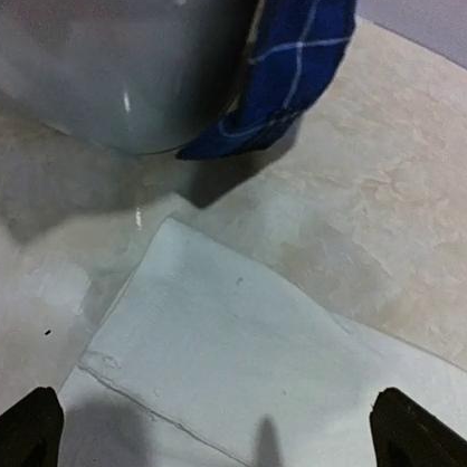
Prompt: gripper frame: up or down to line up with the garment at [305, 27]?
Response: Up.

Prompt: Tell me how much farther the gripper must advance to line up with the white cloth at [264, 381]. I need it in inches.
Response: Around 3 in.

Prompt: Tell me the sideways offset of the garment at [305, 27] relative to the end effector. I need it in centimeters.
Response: Right: 4 cm.

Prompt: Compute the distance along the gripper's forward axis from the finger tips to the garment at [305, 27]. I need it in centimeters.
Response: Around 12 cm.

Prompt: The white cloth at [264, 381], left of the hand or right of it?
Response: Right.

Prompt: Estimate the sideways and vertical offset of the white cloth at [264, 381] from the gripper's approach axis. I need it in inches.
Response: Right: 1 in, then down: 3 in.

